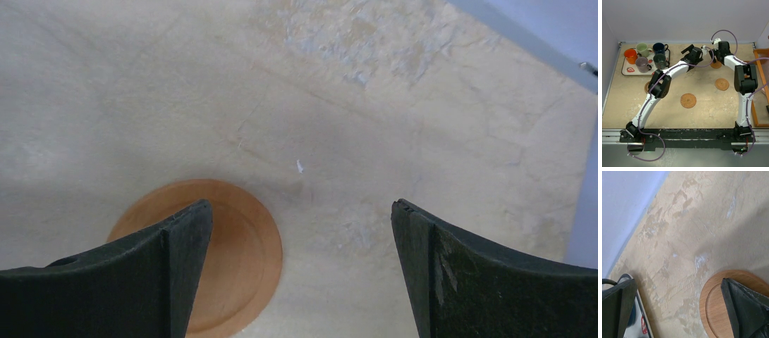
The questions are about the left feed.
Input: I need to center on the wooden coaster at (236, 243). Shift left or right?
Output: left
